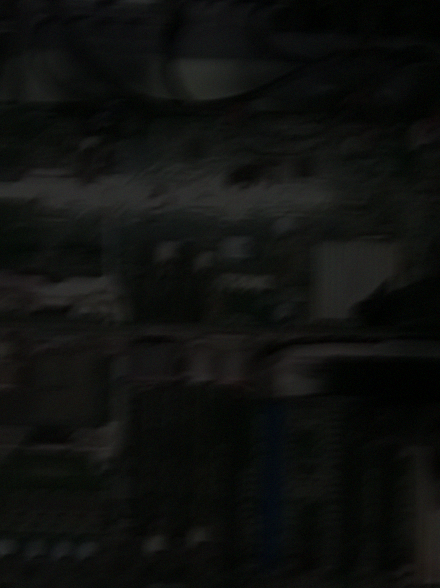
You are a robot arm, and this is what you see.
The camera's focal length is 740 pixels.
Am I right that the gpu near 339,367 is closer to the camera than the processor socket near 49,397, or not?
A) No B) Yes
B)
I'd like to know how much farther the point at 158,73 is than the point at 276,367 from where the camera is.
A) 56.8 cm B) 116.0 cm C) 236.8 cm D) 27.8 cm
D)
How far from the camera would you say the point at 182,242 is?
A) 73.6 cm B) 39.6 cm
B)
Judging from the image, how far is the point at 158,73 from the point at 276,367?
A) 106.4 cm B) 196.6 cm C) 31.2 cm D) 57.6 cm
C)
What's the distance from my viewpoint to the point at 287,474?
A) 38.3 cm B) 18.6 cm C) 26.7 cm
A)
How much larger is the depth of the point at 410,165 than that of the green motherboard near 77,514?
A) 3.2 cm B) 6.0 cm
B)
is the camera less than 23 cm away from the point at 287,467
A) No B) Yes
A)
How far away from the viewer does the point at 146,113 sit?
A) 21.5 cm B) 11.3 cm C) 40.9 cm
C)
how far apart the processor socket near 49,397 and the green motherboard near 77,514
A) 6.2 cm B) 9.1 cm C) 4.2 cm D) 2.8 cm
A)
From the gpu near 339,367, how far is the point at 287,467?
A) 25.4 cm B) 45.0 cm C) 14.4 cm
A)
